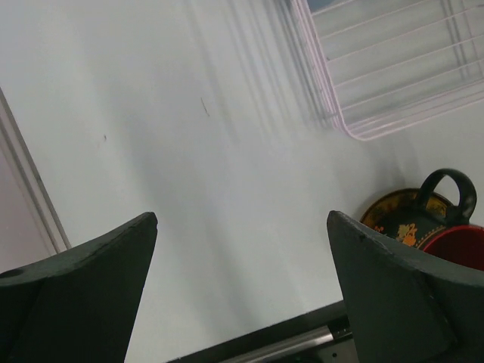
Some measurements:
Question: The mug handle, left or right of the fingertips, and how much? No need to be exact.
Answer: Right by 0.22 m

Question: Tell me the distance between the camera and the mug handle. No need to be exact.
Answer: 0.30 m

